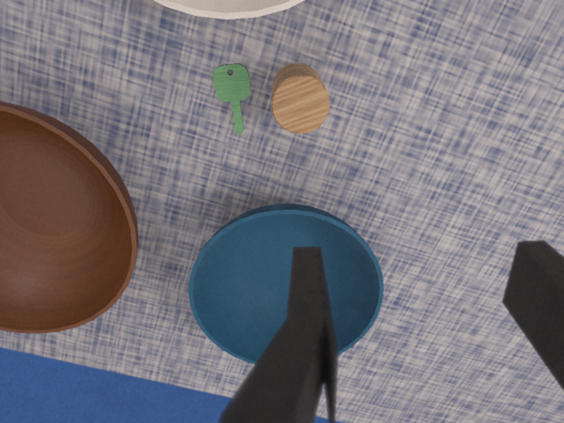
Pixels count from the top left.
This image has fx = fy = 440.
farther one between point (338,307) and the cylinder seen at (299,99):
point (338,307)
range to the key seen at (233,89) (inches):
12
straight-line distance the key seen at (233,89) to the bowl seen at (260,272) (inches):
6
